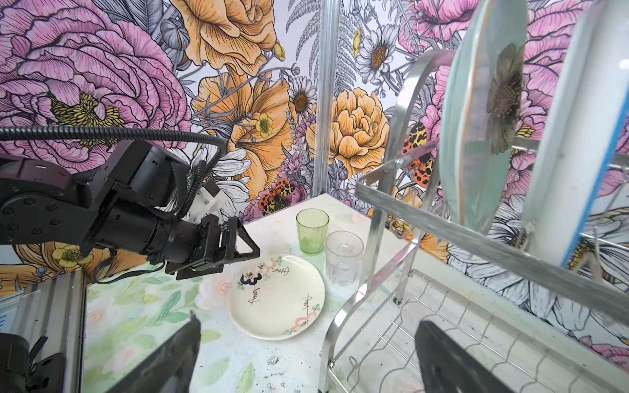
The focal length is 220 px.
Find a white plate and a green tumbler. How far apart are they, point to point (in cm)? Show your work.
White plate: pixel (276, 305), depth ~ 45.0 cm
Green tumbler: pixel (313, 218), depth ~ 58.4 cm
Gap across the image ~ 17.6 cm
Depth gap = 58.4 - 45.0 = 13.4 cm
Total distance = sqrt(gap across the image**2 + depth gap**2) = sqrt(17.6**2 + 13.4**2) = 22.1 cm
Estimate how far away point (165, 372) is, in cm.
7.0
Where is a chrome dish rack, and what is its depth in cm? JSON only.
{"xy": [536, 359], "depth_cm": 38.4}
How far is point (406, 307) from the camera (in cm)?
45.5
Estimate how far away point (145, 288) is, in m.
0.476
